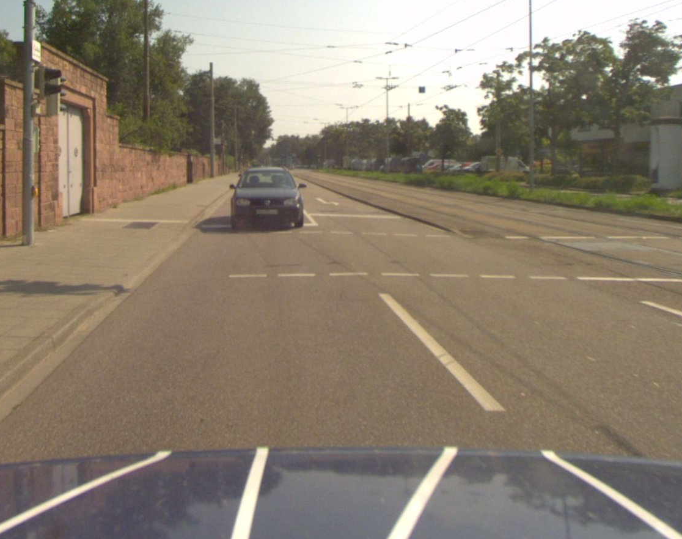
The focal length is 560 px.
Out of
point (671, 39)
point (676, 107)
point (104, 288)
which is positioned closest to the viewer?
point (104, 288)

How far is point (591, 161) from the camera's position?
56.4 meters

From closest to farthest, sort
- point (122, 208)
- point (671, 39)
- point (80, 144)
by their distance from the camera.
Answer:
point (80, 144), point (122, 208), point (671, 39)

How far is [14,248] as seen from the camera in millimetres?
9384

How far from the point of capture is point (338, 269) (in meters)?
8.74

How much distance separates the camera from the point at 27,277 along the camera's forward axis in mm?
7462

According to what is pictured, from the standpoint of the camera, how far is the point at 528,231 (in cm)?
1490

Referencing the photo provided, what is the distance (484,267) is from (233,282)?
4200mm

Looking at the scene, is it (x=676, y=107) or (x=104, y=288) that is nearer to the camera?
(x=104, y=288)

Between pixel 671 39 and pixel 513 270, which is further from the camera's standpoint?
pixel 671 39

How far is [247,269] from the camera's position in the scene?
863 cm

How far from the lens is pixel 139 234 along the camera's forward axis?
39.0 feet

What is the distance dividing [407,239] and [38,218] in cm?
793

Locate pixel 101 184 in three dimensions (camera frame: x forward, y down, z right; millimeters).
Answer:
(14757, -2322, -6853)

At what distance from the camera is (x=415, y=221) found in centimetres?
1655

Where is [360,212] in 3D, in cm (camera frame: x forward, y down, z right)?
(1948, -200, 53)

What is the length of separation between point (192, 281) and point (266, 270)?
1.28 meters

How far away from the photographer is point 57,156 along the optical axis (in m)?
11.5

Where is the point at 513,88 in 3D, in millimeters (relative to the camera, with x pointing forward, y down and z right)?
(44503, -14430, 13261)

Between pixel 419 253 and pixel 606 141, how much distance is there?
4711 cm

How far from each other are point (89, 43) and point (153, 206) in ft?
118

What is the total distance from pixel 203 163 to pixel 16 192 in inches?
1380

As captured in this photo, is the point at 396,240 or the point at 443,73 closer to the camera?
the point at 396,240
